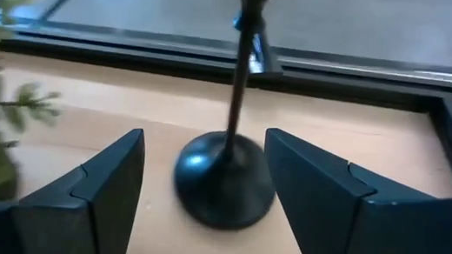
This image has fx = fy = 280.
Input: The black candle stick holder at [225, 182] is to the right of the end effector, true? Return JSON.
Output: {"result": true}
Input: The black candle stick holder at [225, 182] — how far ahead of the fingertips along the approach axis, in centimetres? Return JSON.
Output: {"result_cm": 5.3}
